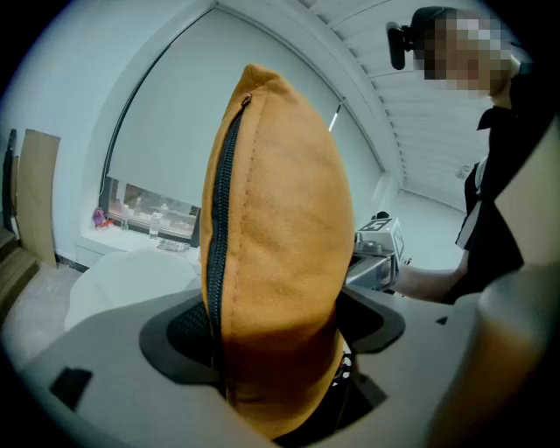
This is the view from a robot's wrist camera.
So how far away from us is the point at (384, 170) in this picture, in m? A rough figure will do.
~2.18 metres.
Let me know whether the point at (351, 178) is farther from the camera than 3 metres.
No.
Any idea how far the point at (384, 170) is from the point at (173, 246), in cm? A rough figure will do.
~351 centimetres.
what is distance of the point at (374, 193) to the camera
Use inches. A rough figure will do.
~89 inches.
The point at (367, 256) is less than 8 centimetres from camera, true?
No.
